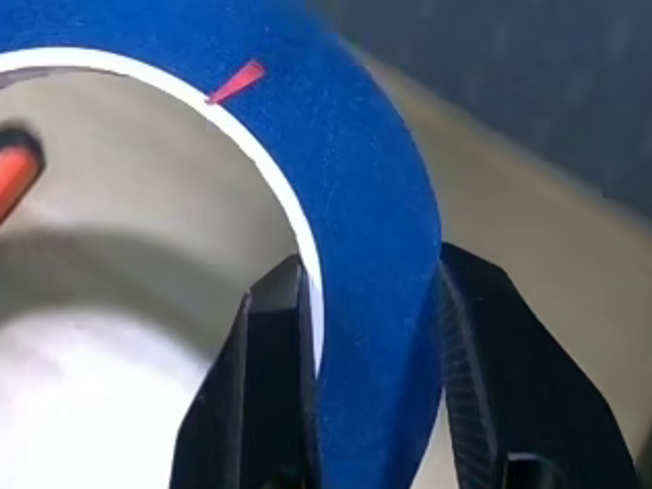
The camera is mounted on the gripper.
- What is the Euclidean distance between point column 186, row 64 and point column 19, row 126?
(a) 5.3 inches
(b) 7.8 inches
- a
- How far is point column 186, row 64 from where the picture was taken?
(a) 7.6 inches
(b) 5.1 inches
- b
- I'd like to know how much farther point column 19, row 126 is than point column 318, row 170 from where the camera is.
(a) 4.5 inches
(b) 7.9 inches
- a
- Which is more close to camera, point column 194, row 197 or point column 419, row 203?
(a) point column 419, row 203
(b) point column 194, row 197
- a
- Work out how far point column 77, row 42 is from the camera's viewpoint.
(a) 2.3 inches
(b) 23.6 inches
(c) 10.9 inches
(d) 5.1 inches
- d
- Could you estimate how far point column 9, row 285 is from the camera?
(a) 8.9 inches
(b) 17.0 inches
- a
- What's the spatial distance between point column 318, row 170 and point column 77, row 42?
(a) 3.7 inches
(b) 1.7 inches
(c) 8.0 inches
(d) 17.4 inches
- b
